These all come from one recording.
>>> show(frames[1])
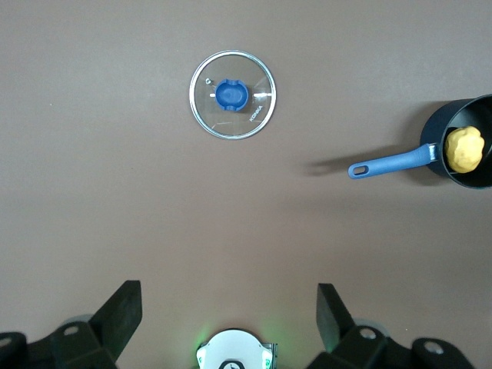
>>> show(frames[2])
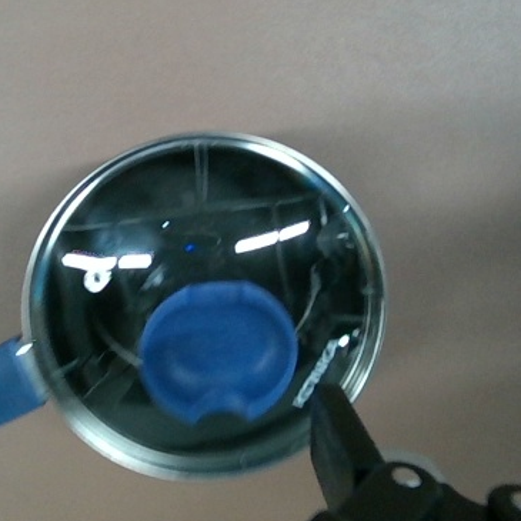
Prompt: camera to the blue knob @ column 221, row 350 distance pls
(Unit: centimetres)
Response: 21.4 centimetres.

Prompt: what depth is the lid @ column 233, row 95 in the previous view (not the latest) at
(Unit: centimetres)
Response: 54.3 centimetres.

